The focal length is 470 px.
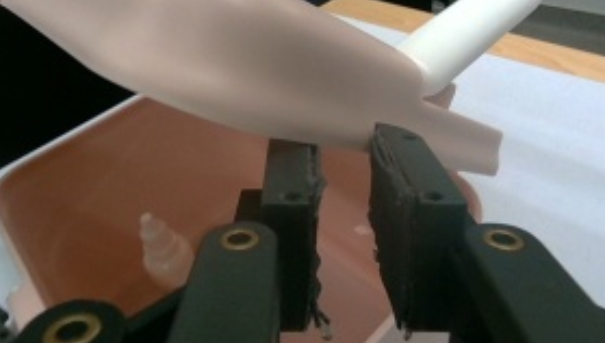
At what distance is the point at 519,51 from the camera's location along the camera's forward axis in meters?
0.512

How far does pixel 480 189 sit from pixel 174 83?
315mm

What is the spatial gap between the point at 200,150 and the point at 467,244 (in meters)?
0.296

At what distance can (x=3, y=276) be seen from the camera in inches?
15.14

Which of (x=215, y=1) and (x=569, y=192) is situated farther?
(x=569, y=192)

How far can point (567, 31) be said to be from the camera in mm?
1586

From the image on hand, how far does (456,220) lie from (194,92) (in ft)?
0.169

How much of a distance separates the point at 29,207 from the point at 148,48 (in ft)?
0.745

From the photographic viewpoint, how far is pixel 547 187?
348 millimetres

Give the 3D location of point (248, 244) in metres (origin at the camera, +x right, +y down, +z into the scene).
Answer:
(-0.008, 0.011, 0.071)

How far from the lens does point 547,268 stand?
0.064 m

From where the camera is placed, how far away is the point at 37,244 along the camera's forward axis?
271 millimetres

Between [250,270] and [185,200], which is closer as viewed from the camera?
[250,270]

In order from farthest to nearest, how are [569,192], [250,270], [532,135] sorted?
[532,135]
[569,192]
[250,270]

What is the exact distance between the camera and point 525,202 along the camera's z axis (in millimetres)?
342

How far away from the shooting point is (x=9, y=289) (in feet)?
1.225

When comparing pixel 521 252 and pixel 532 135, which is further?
pixel 532 135

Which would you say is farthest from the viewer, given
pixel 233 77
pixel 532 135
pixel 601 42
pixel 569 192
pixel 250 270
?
pixel 601 42

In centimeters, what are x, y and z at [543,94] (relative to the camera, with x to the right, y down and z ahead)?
(22.0, -7.1, 42.5)

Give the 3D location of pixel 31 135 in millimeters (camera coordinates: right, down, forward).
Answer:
(-481, -64, 831)

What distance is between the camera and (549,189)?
1.136 feet

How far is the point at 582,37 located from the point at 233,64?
5.874ft

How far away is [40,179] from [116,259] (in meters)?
0.085
